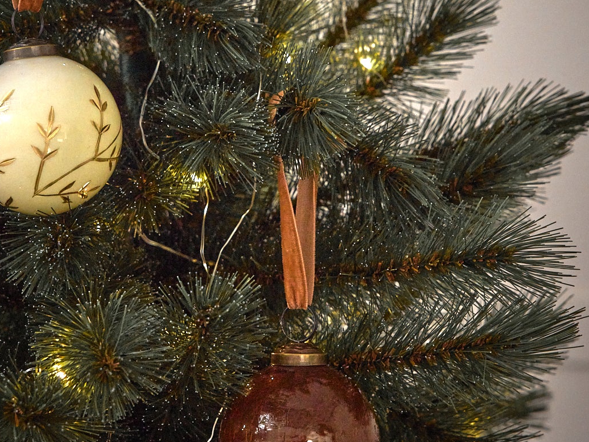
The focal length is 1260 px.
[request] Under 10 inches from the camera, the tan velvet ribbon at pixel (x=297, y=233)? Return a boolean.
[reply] false
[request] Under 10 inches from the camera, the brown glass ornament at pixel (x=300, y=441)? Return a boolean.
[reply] false
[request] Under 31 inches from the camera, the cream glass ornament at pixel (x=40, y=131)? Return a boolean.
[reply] true
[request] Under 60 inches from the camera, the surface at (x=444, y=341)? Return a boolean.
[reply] true
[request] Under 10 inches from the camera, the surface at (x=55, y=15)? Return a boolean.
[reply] false
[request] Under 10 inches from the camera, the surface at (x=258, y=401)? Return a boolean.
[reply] false
